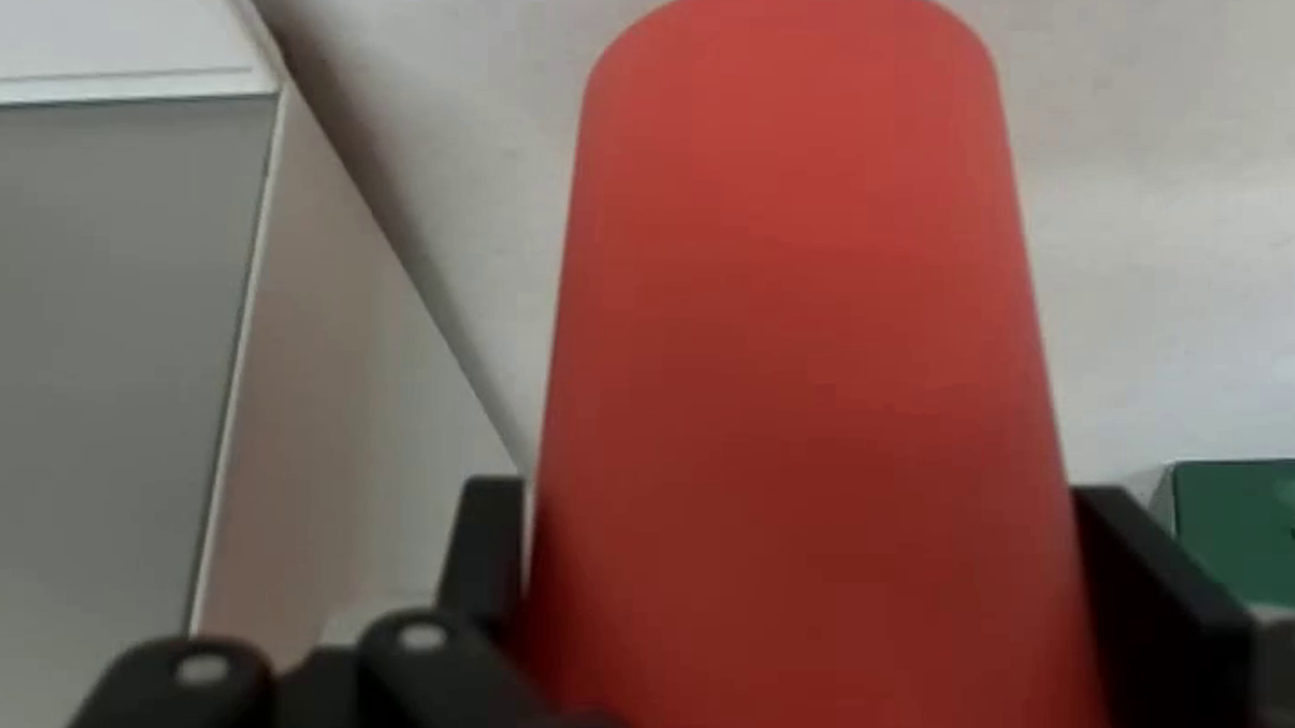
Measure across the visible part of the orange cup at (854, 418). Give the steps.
Real size: about 6.1 cm
Endpoints: (536, 473), (1048, 385)
Size in the image = sqrt((1048 - 536)^2 + (473 - 385)^2) = 520 px
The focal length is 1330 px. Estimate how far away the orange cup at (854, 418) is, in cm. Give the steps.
Distance = focal length * real size / size in the image = 1330 * 6.1 / 520 = 15.6 cm
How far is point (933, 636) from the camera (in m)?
0.131
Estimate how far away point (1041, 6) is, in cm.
22.5
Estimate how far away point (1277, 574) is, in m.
0.394
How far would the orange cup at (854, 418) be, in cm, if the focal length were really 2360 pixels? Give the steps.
Distance = focal length * real size / size in the image = 2360 * 6.1 / 520 = 27.7 cm
